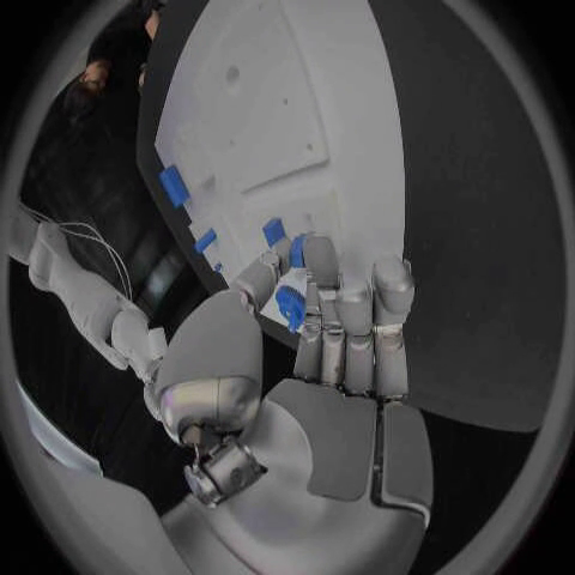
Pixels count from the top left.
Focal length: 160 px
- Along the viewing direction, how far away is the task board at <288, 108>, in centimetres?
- about 8.5 centimetres
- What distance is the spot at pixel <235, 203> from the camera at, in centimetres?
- about 18.6 centimetres
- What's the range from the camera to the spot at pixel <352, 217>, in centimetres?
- about 11.7 centimetres
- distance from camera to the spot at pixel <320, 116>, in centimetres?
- about 8.5 centimetres
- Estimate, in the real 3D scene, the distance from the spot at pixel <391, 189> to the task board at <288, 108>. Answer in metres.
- about 0.084 metres
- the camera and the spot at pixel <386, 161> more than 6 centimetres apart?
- yep
